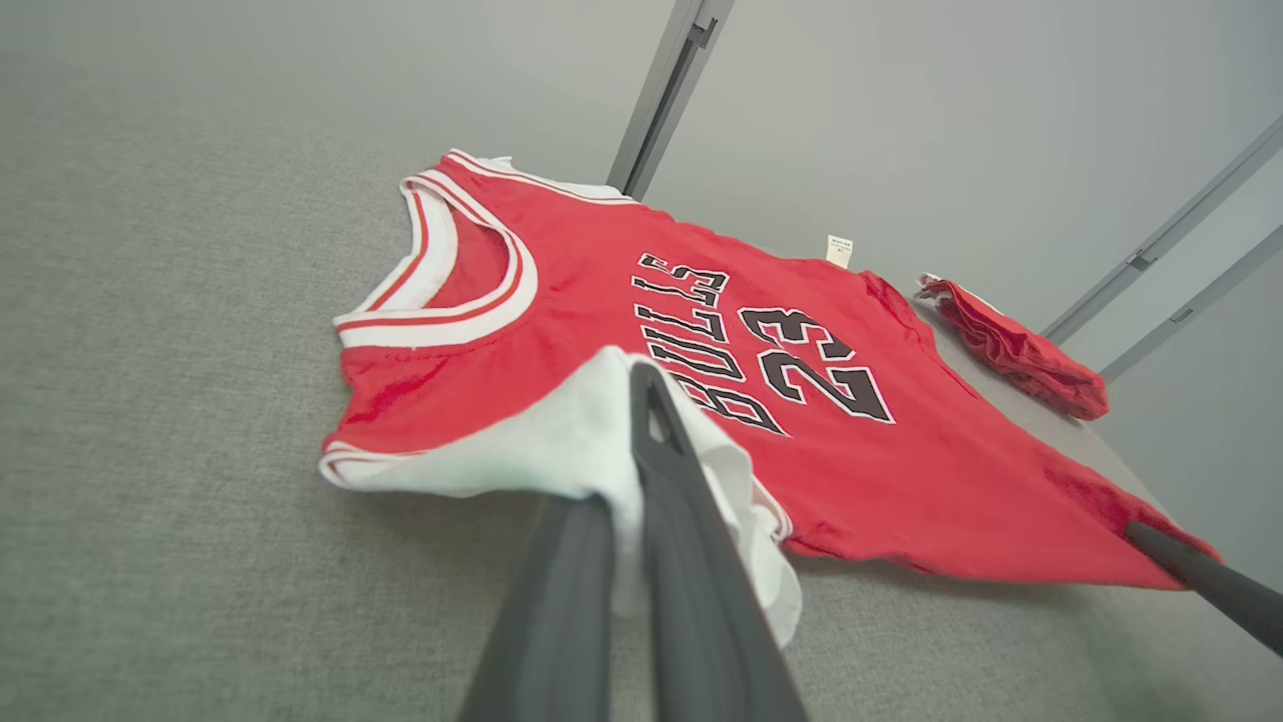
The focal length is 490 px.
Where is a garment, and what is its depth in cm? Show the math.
Location: (1030, 362)
Edges: (996, 370), (1023, 327)
Size in the image = √((1023 − 996)² + (370 − 327)²) = 51 px
Physical size ≈ 4.6 cm
Depth = focal length × physical size / size in the image = 490 × 4.6 / 51 = 44.2 cm
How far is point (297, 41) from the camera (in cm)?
54.5
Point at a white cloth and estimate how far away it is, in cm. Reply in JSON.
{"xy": [581, 449], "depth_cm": 7.9}
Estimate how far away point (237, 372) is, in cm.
17.4
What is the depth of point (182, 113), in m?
0.29
